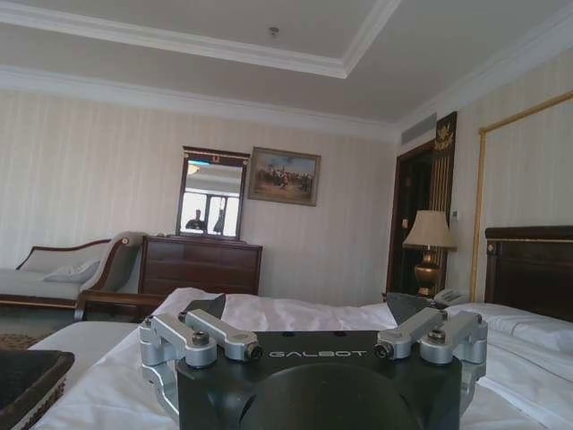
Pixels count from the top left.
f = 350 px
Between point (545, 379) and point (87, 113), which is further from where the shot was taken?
point (87, 113)
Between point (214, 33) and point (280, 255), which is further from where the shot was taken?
point (280, 255)
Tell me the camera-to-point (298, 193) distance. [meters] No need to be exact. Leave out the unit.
4.1
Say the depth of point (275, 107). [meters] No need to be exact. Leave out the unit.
4.1
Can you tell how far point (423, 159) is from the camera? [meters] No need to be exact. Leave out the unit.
3.8
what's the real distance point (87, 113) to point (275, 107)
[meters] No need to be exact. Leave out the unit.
2.0
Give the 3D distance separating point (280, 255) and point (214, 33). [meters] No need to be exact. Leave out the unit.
2.3
